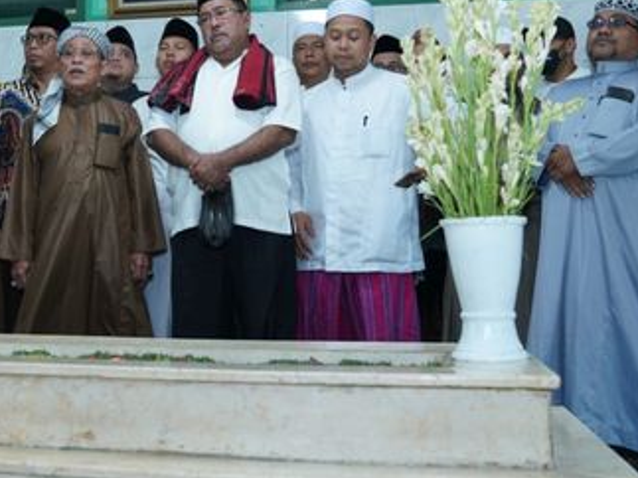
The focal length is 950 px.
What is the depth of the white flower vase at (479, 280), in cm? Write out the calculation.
Edges: (483, 216), (485, 364)
Real span: about 26.5 cm
Span in pixels = sqrt((485 - 483)^2 + (364 - 216)^2) = 148 px
Depth = focal length * real span / span in pixels = 950 * 26.5 / 148 = 170.1 cm
